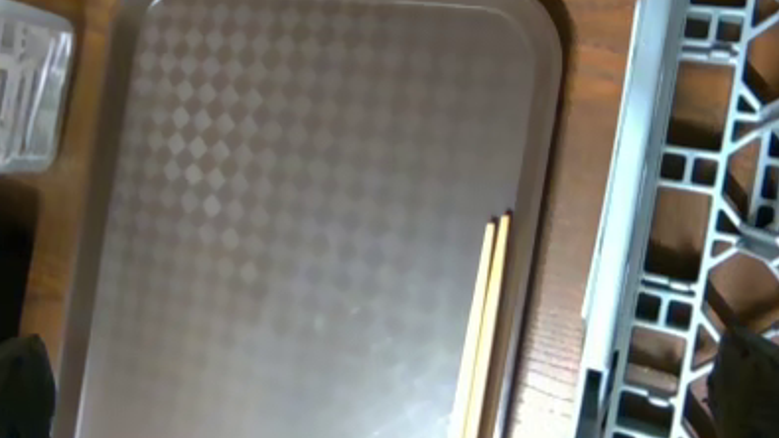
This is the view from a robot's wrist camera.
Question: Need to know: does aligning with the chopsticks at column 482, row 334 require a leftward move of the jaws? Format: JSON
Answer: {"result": false}

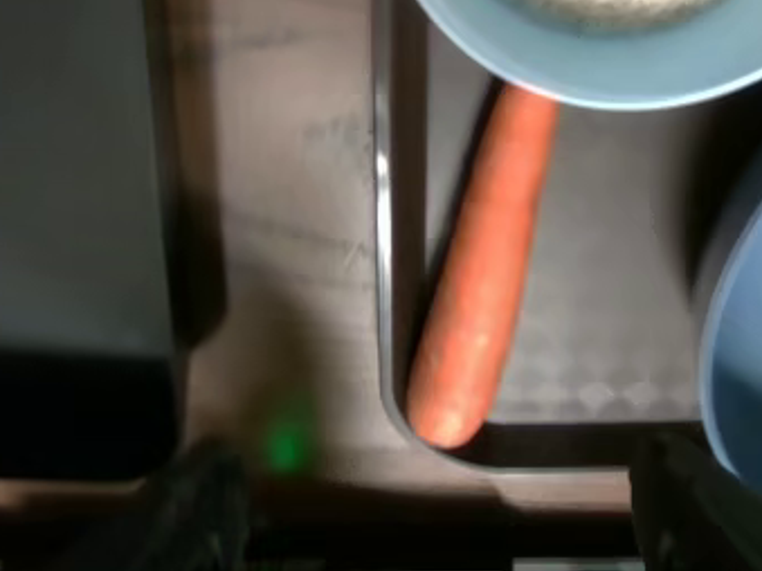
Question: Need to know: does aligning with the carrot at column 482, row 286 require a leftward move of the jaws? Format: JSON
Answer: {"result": false}

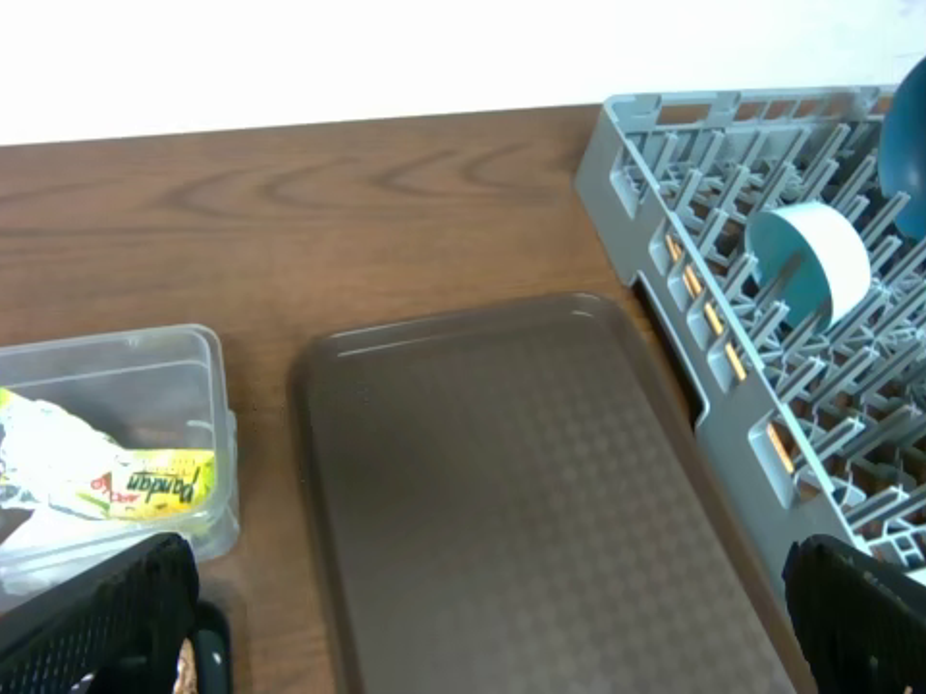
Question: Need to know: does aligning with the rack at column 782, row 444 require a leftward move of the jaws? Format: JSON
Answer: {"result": false}

